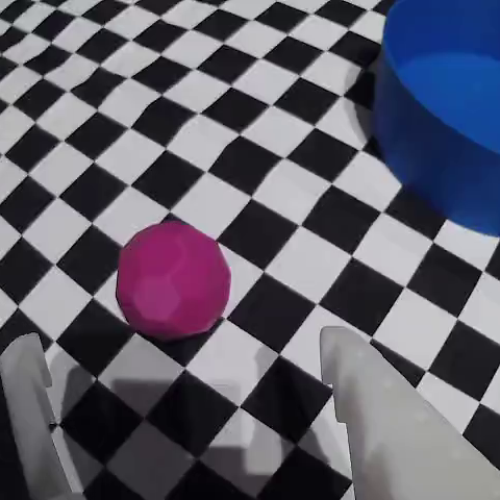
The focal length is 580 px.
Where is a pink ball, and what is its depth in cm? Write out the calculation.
Pixel: (174, 275)
Opposite edges: (173, 222), (173, 339)
Span in pixels = 339 − 222 = 117 px
True span ≈ 3.3 cm
Distance from the camera = focal length × true span ÷ span in pixels = 580 × 3.3 ÷ 117 = 16.4 cm
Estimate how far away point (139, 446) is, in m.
0.156
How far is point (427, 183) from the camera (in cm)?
18.5
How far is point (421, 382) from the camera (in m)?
0.163
